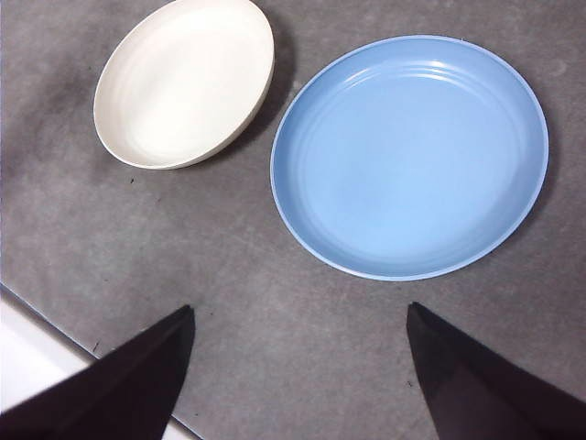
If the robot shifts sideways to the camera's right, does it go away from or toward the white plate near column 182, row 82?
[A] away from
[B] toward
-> [A] away from
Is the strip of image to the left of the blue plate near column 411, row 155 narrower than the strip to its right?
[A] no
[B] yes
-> [A] no
